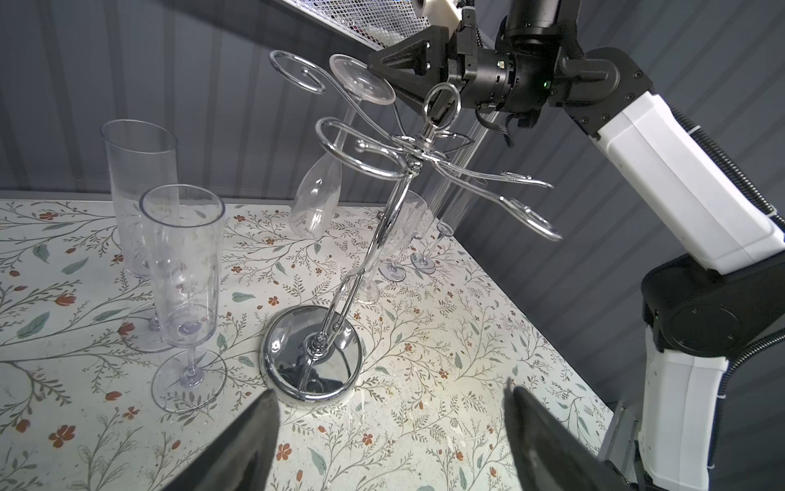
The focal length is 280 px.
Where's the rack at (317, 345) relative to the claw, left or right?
left

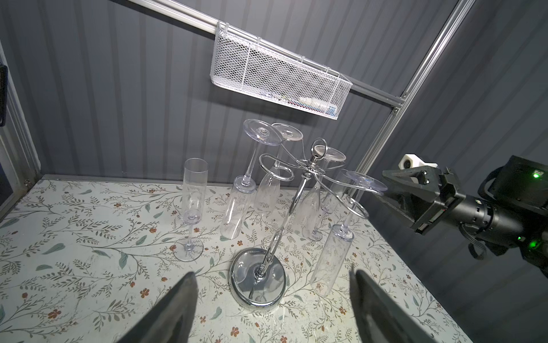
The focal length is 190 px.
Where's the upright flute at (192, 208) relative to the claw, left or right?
left

